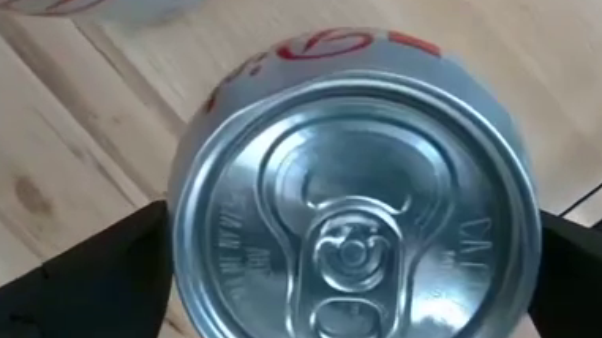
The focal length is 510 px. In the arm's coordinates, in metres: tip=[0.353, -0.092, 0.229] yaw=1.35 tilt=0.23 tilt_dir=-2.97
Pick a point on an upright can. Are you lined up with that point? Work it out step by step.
Upright can: at (354, 231)
Going straight down, the gripper lands at: (354, 222)
Error right in the picture ≈ 0.000 m
Error up in the picture ≈ 0.004 m
Picture right, in the arm's axes = (cos(yaw), sin(yaw)) = (cos(1.35), sin(1.35)) = (0.219, 0.976)
Picture up, in the arm's axes = (-sin(yaw), cos(yaw)) = (-0.976, 0.219)
Move = error right * picture right + error up * picture up = 0.000 * (0.219, 0.976) + 0.004 * (-0.976, 0.219) = (-0.004, 0.001) m
Goal = tip + move = (0.353, -0.092) + (-0.004, 0.001) = (0.349, -0.091) m
Length of the move = sqrt((-0.004)^2 + 0.001^2) = 0.004 m
Lined up (within 0.02 m)? 0.004 < 0.02, so yes
